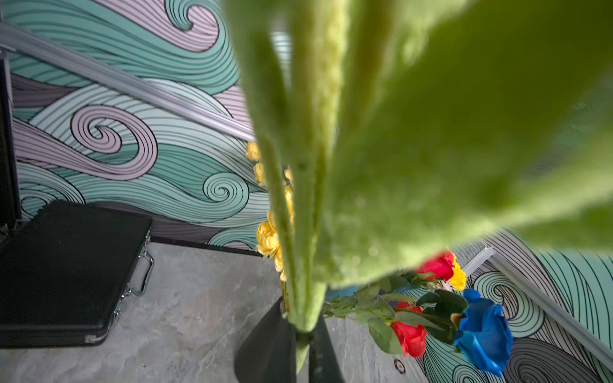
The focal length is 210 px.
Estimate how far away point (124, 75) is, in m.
0.438
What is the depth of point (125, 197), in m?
0.579
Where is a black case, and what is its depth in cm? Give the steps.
Pixel: (69, 261)
Opposite edges: (75, 203), (75, 345)
Size in the image = 345 - 203 = 142 px
True size ≈ 31.1 cm
Depth = focal length · true size / size in the image = 210 · 31.1 / 142 = 46.0 cm
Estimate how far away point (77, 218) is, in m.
0.510
